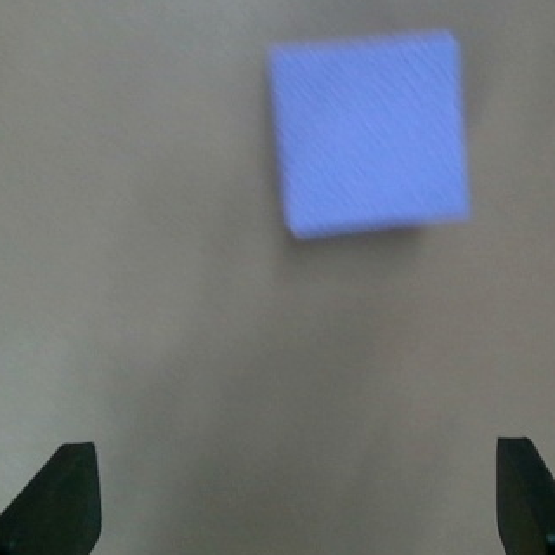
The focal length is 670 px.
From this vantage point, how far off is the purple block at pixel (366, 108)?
21.7 centimetres.
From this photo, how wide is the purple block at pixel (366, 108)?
6.0 centimetres.
